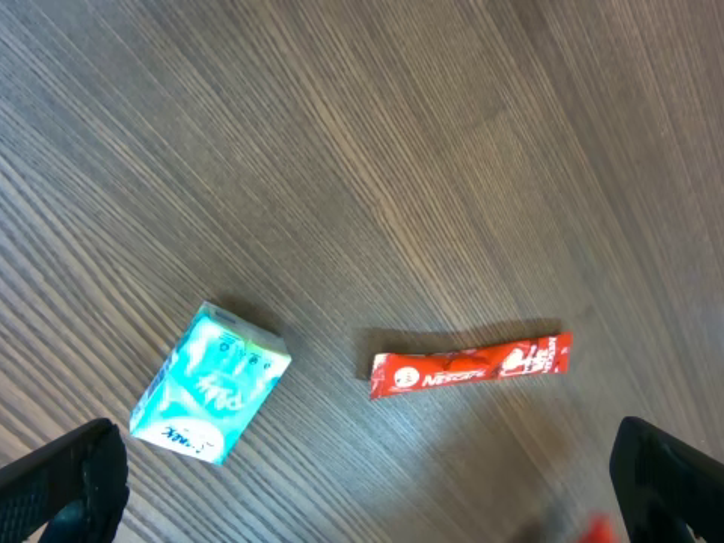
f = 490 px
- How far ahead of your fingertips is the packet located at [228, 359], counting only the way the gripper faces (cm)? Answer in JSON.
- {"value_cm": 12.9}
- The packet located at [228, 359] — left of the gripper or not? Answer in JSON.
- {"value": true}
